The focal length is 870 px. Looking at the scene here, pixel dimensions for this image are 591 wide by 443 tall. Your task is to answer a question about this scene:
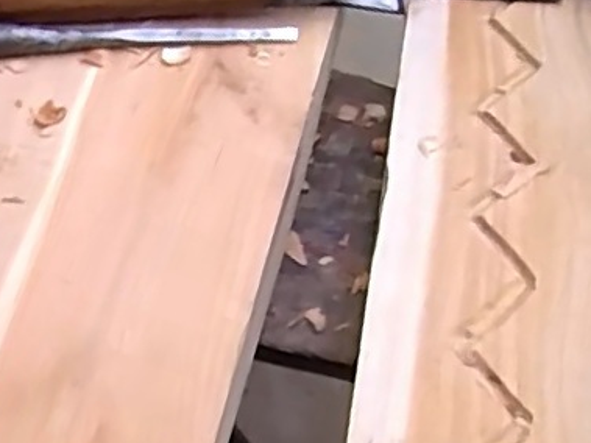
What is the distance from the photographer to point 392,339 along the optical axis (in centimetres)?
25.5

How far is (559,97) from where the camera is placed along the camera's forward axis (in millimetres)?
304

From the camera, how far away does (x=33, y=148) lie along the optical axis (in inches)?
11.76

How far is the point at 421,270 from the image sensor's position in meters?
0.268

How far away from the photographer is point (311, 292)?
1.115ft

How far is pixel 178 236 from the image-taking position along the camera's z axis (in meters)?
0.281

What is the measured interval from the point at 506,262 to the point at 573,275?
0.019 metres

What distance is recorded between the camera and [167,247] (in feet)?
0.915

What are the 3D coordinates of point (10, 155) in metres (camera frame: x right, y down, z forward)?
(-0.099, -0.023, 0.295)

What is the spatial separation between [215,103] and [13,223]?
8.4 cm

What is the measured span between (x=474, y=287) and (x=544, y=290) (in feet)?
0.066

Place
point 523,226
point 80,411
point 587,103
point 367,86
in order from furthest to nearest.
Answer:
point 367,86 → point 587,103 → point 523,226 → point 80,411

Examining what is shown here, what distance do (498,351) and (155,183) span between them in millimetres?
124

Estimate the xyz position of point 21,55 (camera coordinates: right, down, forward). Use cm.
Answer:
(-10.3, -6.2, 31.7)

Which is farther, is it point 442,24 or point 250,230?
point 442,24

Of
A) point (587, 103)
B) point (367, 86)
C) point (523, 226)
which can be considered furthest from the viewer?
point (367, 86)

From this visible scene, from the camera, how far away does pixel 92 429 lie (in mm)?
246

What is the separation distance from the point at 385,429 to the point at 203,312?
0.063m

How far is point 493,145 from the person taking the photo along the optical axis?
29.5 cm

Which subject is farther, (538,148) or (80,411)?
(538,148)

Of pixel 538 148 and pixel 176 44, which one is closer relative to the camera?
pixel 538 148

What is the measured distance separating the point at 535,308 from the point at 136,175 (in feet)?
0.446

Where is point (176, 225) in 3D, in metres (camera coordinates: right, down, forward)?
(-0.039, 0.001, 0.285)
